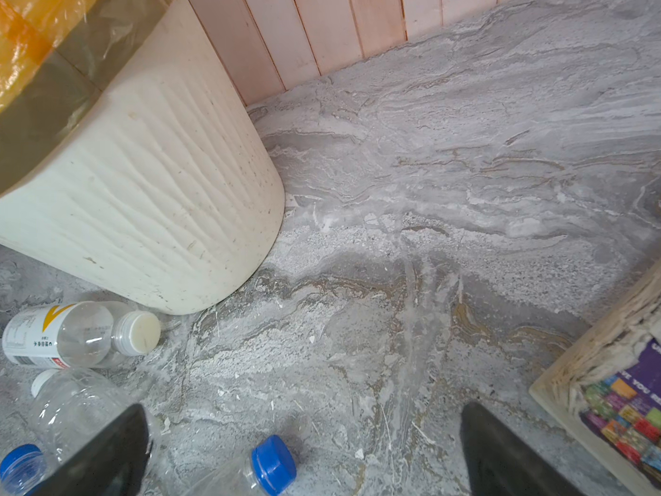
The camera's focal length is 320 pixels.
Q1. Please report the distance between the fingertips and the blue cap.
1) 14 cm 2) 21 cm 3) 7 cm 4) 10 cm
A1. 1) 14 cm

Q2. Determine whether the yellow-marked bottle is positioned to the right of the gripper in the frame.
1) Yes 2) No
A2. 2) No

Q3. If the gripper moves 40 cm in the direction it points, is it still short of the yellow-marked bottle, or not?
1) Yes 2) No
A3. 2) No

